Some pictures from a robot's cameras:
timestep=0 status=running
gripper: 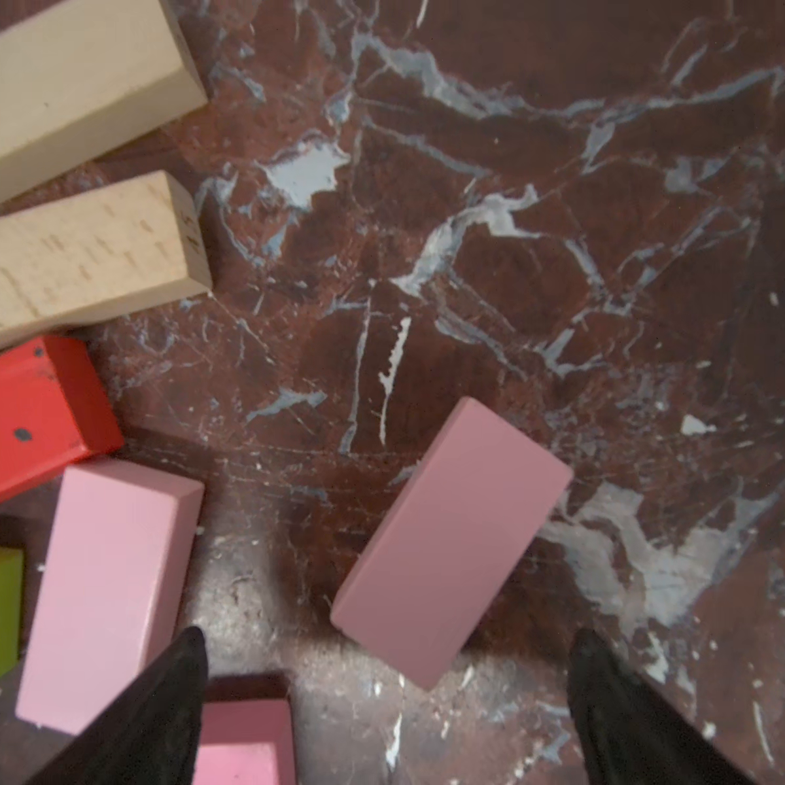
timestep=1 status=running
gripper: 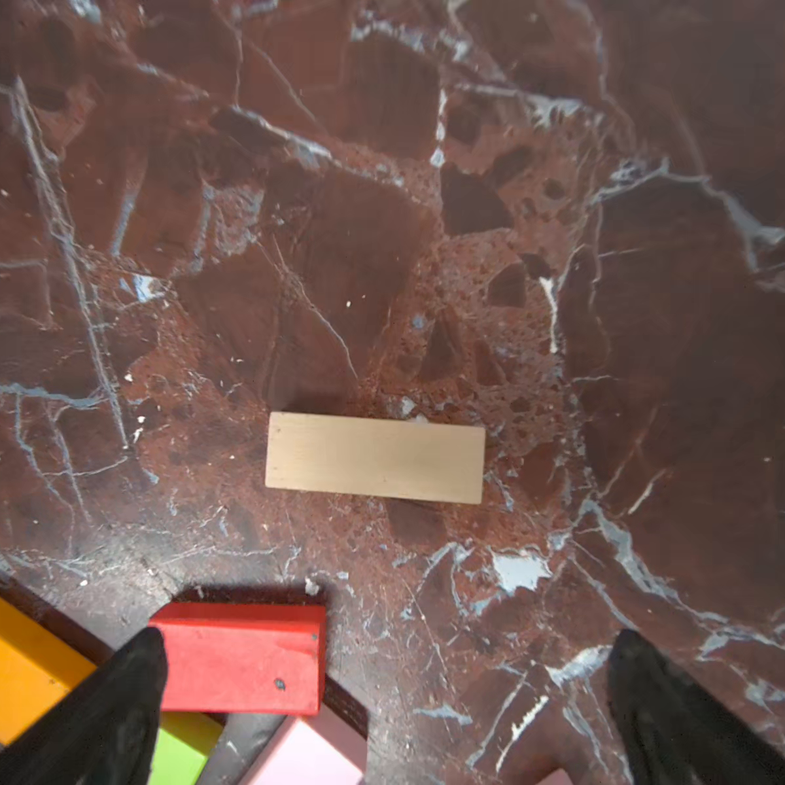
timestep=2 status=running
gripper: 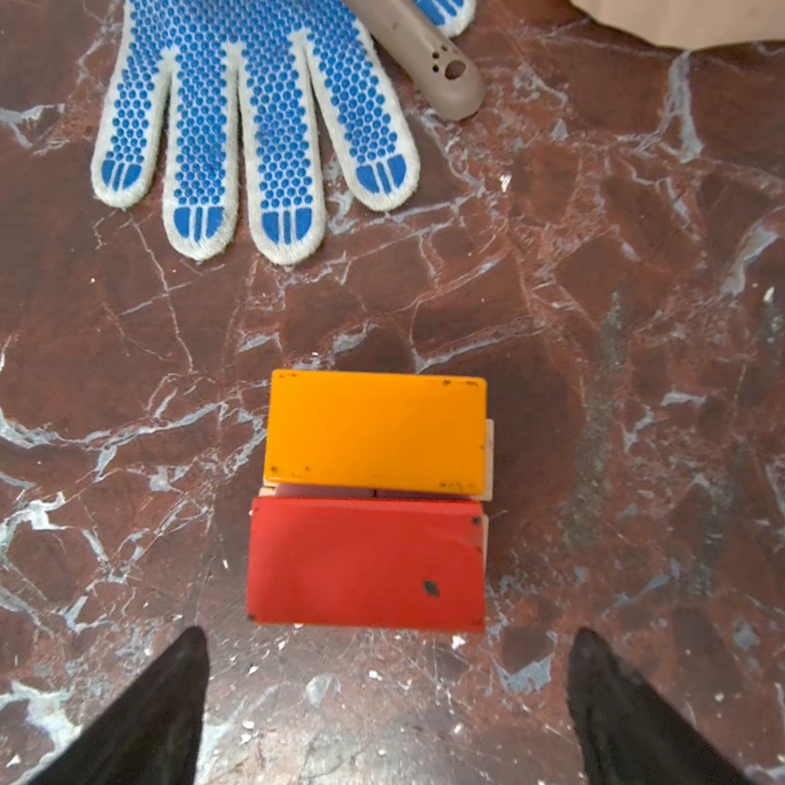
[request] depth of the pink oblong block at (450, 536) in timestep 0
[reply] 0.104 m
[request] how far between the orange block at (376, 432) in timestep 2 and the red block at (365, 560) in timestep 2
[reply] 0.030 m
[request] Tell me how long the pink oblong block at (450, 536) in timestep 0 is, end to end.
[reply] 0.060 m
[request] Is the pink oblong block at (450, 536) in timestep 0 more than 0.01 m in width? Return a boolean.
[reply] true
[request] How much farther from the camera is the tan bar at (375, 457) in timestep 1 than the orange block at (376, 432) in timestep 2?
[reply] 0.038 m
